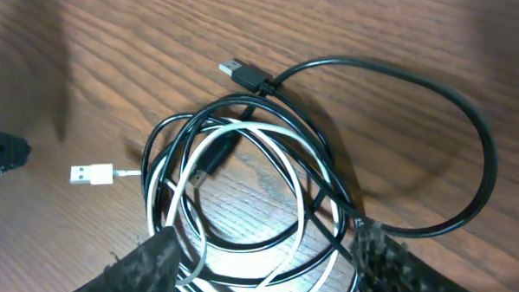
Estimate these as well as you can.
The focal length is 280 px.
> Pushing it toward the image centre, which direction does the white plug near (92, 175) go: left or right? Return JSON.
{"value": "right"}
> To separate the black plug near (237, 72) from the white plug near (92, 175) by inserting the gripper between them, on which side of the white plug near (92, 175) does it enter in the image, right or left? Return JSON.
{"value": "right"}
